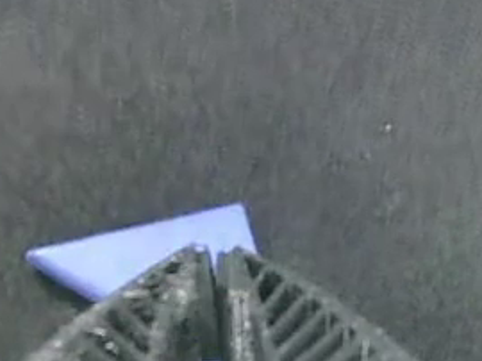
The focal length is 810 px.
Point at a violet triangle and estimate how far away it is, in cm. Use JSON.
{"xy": [131, 252], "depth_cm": 17.4}
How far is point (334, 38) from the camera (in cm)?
21.6
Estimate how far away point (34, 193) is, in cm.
18.3
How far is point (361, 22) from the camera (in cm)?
21.9
